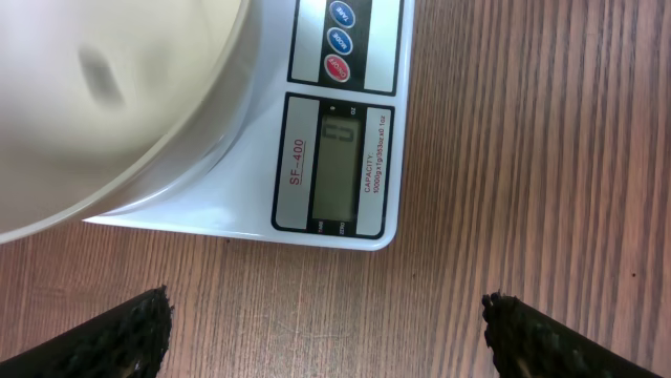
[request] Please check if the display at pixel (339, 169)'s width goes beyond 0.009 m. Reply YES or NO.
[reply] YES
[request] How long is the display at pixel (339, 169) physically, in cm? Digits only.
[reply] 5.0
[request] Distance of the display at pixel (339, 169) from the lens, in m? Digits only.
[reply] 0.167
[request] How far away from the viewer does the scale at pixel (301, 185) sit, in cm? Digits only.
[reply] 16.5
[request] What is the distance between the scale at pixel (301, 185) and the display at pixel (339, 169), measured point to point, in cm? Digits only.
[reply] 2.0
